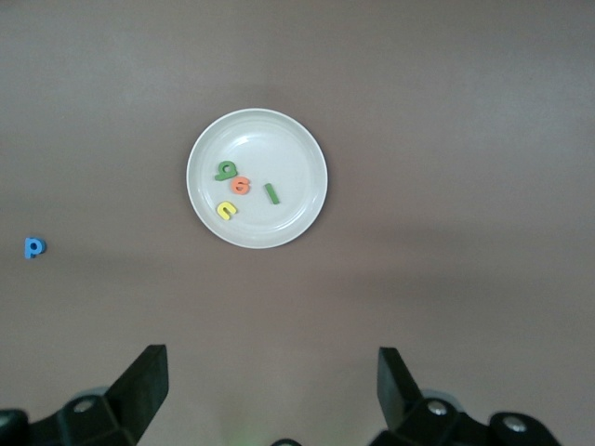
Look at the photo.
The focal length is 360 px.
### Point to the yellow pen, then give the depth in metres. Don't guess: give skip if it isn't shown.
skip

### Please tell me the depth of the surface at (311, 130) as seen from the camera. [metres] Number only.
0.52

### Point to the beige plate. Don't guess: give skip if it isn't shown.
(279, 149)

